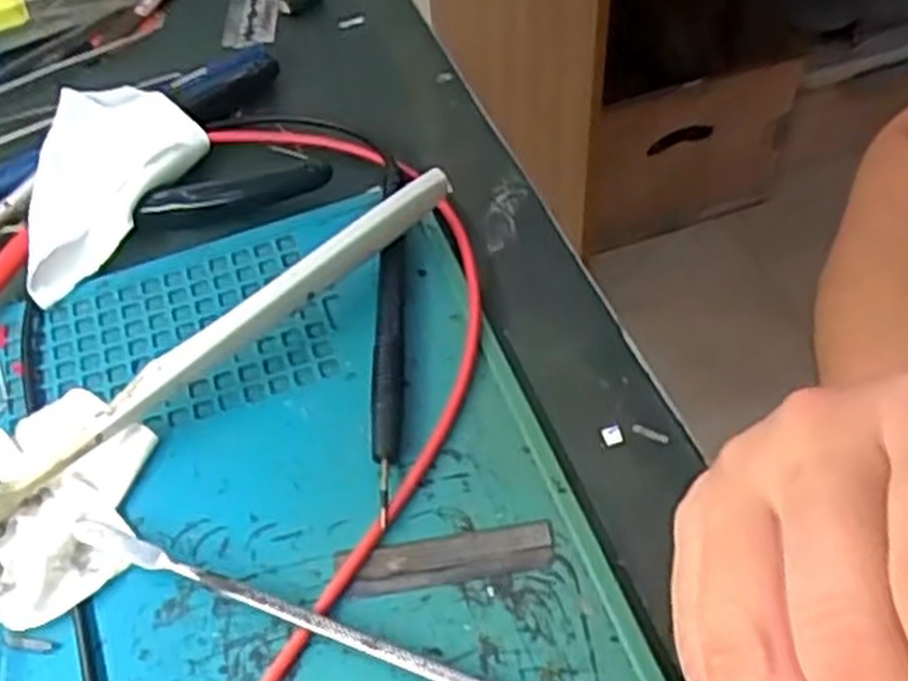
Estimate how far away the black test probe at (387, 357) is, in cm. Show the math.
Opposite edges: (394, 164), (384, 510)
True span ~ 10.8 cm
Span in pixels = sqrt((394 - 384)**2 + (510 - 164)**2) = 346 px
Focal length ~ 940 px
Depth = focal length * true span / span in pixels = 940 * 10.8 / 346 = 29.3 cm
